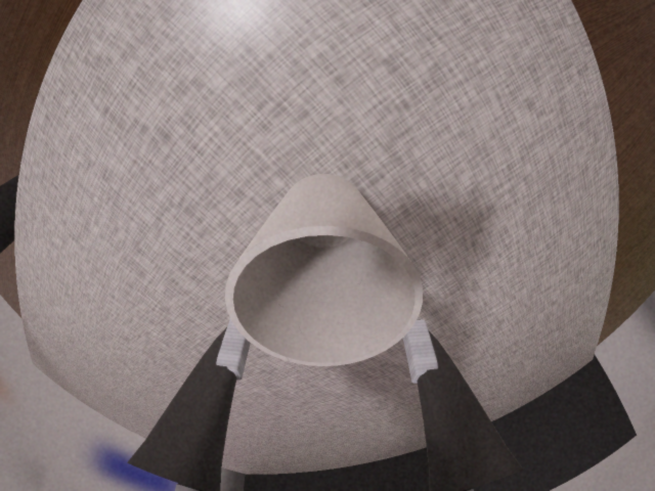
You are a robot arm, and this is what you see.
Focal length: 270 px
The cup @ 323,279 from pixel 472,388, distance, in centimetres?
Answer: around 32.7 centimetres
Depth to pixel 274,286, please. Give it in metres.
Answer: around 0.128 metres
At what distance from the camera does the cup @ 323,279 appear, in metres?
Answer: around 0.150 metres
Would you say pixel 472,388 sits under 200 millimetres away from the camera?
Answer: no
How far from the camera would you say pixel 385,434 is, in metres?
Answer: around 0.402 metres
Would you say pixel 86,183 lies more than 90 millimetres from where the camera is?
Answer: yes
